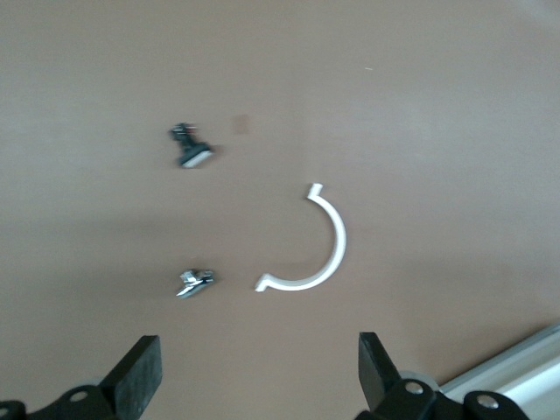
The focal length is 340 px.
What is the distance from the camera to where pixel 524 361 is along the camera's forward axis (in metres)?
0.57

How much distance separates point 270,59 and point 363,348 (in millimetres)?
482

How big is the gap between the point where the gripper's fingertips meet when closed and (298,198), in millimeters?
394

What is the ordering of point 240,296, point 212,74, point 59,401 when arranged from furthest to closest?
1. point 240,296
2. point 212,74
3. point 59,401

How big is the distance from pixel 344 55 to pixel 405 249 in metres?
0.33

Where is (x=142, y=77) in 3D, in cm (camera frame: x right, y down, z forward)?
(-21.5, -20.8, 51.4)

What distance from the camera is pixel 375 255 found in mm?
563

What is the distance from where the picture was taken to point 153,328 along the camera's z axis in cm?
56.4

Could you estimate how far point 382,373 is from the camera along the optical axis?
116 mm

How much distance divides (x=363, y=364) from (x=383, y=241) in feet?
1.44

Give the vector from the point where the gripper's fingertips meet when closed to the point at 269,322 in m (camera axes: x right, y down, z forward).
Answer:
(-0.013, 0.121, 0.407)

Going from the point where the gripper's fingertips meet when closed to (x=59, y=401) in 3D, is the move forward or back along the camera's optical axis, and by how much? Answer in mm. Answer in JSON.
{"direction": "back", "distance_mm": 61}

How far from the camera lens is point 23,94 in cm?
51.1

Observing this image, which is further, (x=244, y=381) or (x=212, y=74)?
(x=244, y=381)

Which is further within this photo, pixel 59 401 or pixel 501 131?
pixel 501 131

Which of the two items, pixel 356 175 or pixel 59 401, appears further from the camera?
pixel 356 175

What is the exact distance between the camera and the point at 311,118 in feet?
1.74

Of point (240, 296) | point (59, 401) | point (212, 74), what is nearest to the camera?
point (59, 401)

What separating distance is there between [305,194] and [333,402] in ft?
1.22

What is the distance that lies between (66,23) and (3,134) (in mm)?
195

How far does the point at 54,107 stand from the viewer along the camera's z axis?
515 millimetres

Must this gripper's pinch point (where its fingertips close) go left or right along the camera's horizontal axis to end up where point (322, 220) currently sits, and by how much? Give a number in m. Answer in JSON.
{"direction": "right", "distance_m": 0.075}

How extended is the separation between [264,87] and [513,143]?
0.41 metres

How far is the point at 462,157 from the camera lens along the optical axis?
547mm

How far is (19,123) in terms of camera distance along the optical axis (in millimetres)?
516

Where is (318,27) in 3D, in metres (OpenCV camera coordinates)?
(0.054, -0.285, 0.515)

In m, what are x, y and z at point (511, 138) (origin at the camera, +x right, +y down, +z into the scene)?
(0.371, -0.122, 0.545)
